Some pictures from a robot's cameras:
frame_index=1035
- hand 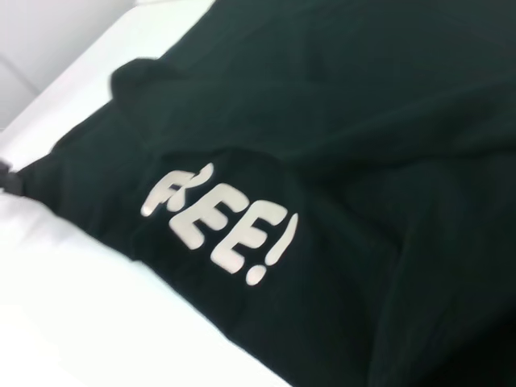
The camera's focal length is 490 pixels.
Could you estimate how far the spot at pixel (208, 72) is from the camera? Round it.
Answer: Roughly 51 cm.
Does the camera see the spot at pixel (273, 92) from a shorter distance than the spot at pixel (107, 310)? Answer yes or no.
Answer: No
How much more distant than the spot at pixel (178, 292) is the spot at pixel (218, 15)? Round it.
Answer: 29 cm farther.
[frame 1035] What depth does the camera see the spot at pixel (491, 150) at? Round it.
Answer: Looks like 28 cm.
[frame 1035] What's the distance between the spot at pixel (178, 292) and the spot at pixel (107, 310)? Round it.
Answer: 6 cm
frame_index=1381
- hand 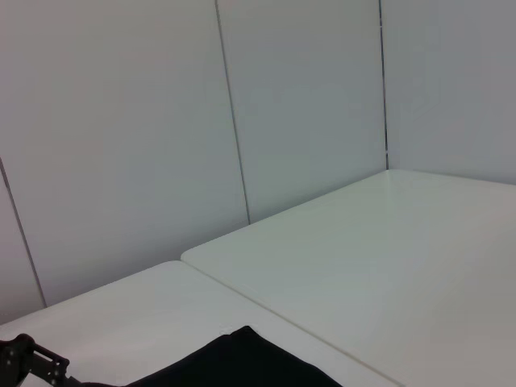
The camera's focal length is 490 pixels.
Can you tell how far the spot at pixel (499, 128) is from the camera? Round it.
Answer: I'd estimate 95 cm.
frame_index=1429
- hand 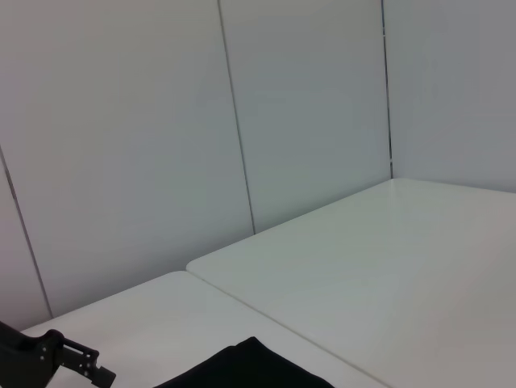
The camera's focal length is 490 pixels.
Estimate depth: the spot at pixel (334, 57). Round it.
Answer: That's 101 cm.
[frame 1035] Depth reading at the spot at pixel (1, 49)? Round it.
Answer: Approximately 79 cm.
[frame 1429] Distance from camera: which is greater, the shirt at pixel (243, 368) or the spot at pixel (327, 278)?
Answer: The spot at pixel (327, 278) sits farther back.
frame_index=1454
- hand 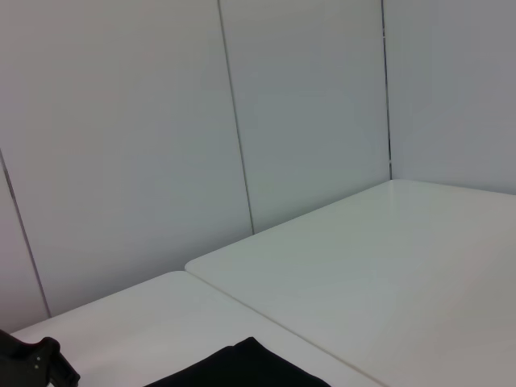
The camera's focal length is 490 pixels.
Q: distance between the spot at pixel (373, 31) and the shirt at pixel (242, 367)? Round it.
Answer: approx 79 cm
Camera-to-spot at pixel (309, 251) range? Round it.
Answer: 84 cm or so.
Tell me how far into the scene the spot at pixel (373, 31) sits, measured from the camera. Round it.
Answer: About 105 cm.
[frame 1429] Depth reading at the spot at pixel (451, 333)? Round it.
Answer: About 56 cm from the camera.
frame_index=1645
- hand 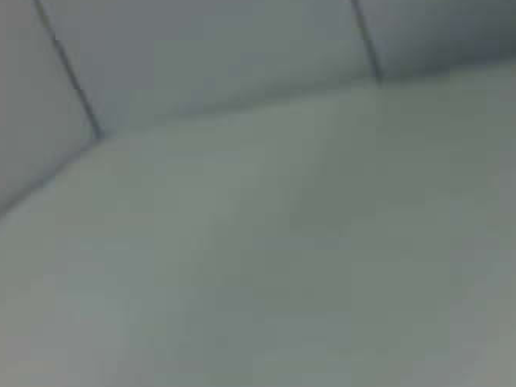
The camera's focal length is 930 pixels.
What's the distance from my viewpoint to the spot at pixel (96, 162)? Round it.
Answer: 116 cm or so.
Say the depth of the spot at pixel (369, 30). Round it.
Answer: Roughly 102 cm from the viewpoint.
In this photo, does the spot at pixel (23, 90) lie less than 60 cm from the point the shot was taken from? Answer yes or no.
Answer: No
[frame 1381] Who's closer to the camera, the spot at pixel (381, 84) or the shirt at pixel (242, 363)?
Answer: The shirt at pixel (242, 363) is nearer the lens.
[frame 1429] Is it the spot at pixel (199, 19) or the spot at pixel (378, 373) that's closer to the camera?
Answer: The spot at pixel (378, 373) sits closer.
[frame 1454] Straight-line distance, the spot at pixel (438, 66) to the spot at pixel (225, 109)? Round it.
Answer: Roughly 45 cm in a straight line.
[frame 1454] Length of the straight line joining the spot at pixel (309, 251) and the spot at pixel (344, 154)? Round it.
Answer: ~33 cm
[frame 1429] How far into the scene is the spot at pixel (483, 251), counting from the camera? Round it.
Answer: 75 cm from the camera.
